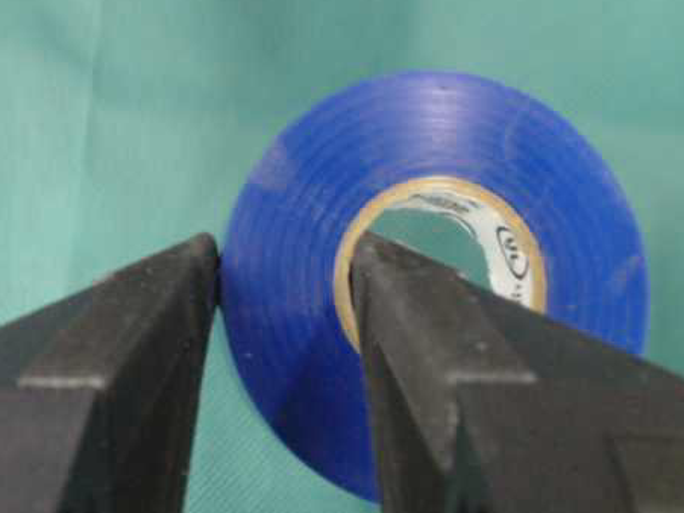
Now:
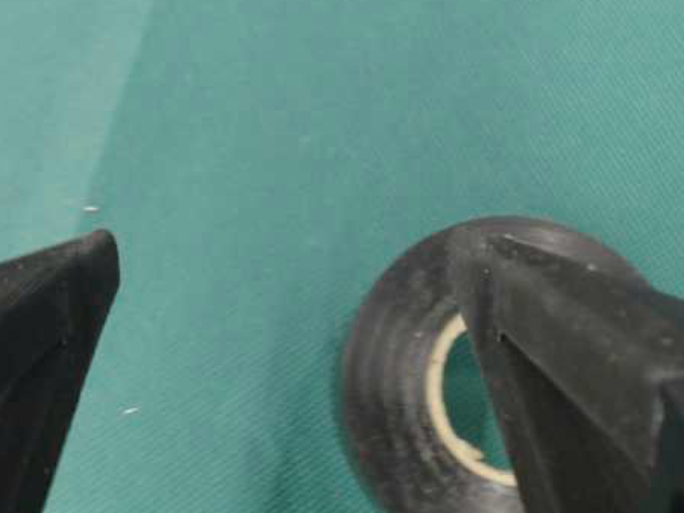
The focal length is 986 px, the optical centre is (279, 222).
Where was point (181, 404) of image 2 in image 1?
out of view
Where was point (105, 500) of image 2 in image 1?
out of view
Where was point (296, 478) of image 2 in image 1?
out of view
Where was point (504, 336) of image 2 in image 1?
on the gripper
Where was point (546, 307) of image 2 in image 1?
on the gripper
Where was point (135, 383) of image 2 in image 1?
out of view
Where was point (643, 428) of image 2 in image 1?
on the gripper
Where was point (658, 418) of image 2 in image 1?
on the gripper
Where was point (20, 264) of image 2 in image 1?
on the gripper
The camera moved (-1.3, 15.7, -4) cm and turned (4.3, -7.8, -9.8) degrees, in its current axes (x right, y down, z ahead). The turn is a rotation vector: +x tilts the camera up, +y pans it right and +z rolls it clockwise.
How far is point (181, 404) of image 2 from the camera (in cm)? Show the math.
In image 1: out of view, so can't triangulate
Depth ≈ 20.6 cm
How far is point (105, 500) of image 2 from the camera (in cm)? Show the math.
In image 1: out of view, so can't triangulate
Depth ≈ 20.0 cm
